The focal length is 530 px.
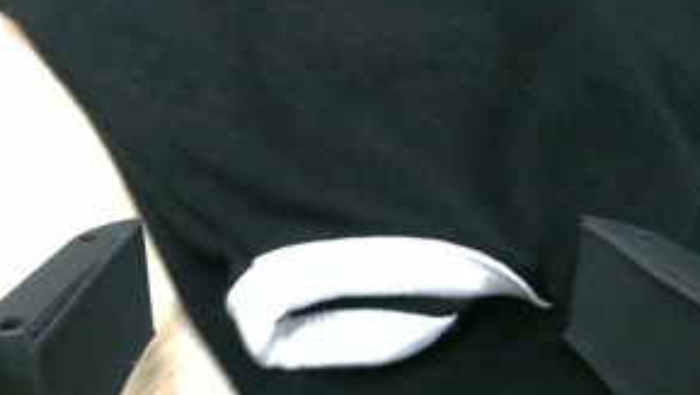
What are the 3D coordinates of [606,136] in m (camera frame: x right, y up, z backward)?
(0.082, 0.019, -0.174)

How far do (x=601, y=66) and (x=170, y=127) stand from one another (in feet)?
0.476

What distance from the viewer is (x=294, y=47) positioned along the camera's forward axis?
17.9cm

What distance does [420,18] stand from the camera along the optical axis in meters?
0.194

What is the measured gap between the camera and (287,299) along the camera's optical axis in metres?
0.114

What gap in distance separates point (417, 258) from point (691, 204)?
9.8 cm

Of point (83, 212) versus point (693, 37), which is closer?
point (83, 212)

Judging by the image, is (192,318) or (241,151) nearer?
(192,318)

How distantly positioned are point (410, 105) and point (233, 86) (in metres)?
0.058

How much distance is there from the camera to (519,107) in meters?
0.178

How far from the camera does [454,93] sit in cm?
18.0

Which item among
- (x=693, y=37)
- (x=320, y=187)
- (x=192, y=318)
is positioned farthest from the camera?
(x=693, y=37)

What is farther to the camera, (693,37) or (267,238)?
(693,37)

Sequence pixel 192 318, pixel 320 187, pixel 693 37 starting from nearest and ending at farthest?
pixel 192 318
pixel 320 187
pixel 693 37

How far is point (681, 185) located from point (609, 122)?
28 mm

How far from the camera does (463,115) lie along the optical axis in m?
0.176

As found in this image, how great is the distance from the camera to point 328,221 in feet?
0.474

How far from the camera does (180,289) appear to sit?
5.04 inches

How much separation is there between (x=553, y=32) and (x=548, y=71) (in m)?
0.019

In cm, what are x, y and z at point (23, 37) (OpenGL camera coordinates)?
(-10.8, 5.3, -16.5)

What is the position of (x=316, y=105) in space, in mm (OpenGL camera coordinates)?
(-11, 30, -169)

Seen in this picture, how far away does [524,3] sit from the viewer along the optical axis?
0.657 ft

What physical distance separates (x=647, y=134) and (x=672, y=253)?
0.101 m
